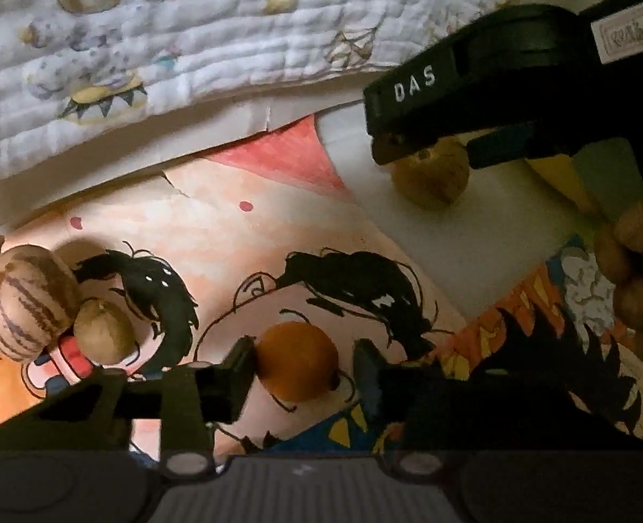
Which is further into the scene, the striped brown fruit seen at [29, 303] or pixel [549, 13]?
Answer: striped brown fruit seen at [29, 303]
What depth does the camera see the orange fruit seen at [297, 362] at? (in centimetres) No need to be exact. Number only.
Answer: 15
What's the camera's distance to the smaller olive fruit seen at [104, 330]? (in centimetres) No need to be exact. Number only.
Answer: 15
Tell me which of pixel [520, 520] and pixel [45, 301] sits nearer to the lens.
Answer: pixel [520, 520]
